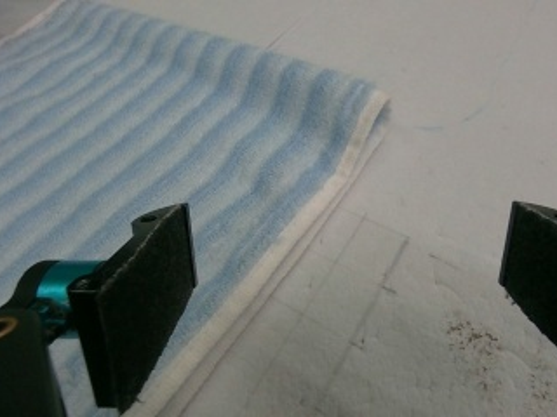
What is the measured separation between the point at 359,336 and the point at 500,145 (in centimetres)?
11.3

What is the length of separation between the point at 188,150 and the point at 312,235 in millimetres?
80

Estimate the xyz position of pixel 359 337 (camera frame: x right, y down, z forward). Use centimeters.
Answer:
(2.8, 4.5, 12.8)

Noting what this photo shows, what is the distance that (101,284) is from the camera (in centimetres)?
6.6

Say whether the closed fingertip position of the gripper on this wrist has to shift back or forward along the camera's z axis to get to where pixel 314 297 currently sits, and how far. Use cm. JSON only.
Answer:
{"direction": "forward", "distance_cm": 2.8}

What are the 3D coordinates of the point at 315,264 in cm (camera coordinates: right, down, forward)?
(1.5, 2.2, 14.7)

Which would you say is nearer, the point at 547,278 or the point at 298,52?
the point at 547,278

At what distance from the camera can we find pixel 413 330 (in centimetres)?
12.7

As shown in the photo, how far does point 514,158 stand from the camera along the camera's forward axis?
0.16 metres

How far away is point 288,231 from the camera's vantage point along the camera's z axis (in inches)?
6.16

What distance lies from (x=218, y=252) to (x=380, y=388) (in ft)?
0.25

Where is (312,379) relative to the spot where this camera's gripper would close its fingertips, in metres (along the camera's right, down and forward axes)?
(-0.006, 0.050, 0.011)

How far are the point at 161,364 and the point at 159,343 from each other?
0.190ft

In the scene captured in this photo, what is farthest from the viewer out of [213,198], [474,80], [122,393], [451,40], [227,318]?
[451,40]

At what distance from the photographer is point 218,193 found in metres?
0.17

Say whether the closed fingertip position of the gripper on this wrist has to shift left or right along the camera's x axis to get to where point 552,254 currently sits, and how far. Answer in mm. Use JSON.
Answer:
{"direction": "right", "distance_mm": 40}

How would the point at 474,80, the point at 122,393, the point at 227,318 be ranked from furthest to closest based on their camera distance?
the point at 474,80 > the point at 227,318 > the point at 122,393

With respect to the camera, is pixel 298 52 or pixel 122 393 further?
pixel 298 52

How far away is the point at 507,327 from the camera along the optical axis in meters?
0.12

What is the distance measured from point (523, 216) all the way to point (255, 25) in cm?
22.8

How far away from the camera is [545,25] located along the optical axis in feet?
0.72

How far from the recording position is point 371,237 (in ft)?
0.49

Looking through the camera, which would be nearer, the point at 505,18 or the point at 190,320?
the point at 190,320

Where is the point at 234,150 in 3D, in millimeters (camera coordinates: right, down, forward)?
(-21, -29, 189)

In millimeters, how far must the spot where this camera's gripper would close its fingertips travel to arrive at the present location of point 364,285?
39

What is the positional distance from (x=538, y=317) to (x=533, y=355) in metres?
0.05

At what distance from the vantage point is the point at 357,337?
128 mm
